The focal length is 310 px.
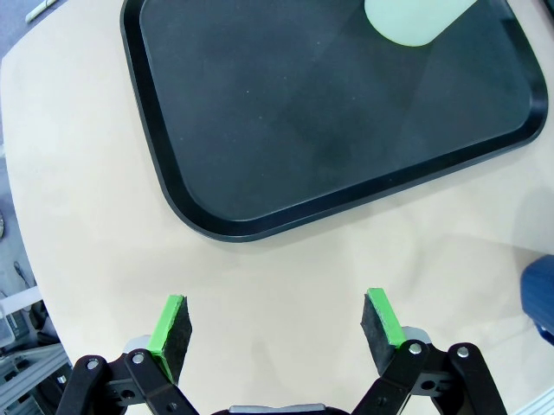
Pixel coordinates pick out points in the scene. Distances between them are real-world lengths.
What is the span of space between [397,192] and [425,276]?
0.074 meters

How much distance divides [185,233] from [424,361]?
0.630 ft

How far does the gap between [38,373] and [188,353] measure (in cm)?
133.1

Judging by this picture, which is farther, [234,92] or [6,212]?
[6,212]

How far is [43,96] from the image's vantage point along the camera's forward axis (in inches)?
9.23

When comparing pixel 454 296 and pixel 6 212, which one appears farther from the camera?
pixel 6 212

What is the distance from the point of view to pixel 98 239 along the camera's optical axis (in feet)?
0.787

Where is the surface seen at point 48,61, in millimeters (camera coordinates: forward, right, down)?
(232, -234, -155)

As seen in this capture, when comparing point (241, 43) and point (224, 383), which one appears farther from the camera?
point (224, 383)

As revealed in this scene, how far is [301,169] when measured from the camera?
0.731 feet

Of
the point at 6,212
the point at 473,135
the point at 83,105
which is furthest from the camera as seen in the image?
the point at 6,212

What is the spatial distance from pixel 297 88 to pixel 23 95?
11.23 inches

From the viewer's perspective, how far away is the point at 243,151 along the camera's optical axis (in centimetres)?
22.4

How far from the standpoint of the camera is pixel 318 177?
0.730 ft

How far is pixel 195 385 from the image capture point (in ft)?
0.804

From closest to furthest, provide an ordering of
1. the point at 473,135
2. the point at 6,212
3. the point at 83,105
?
the point at 473,135 → the point at 83,105 → the point at 6,212

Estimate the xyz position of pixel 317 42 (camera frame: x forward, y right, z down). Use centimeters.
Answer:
(21.4, 3.1, -13.0)

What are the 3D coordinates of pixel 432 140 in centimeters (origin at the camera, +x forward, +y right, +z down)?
(21.4, 11.9, -5.5)

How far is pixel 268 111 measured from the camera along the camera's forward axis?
221 mm

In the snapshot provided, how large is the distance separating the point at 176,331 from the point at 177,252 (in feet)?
0.424

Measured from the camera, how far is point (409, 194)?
0.727 feet

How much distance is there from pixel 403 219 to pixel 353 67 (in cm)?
12.1

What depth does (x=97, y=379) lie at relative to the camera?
0.252 feet
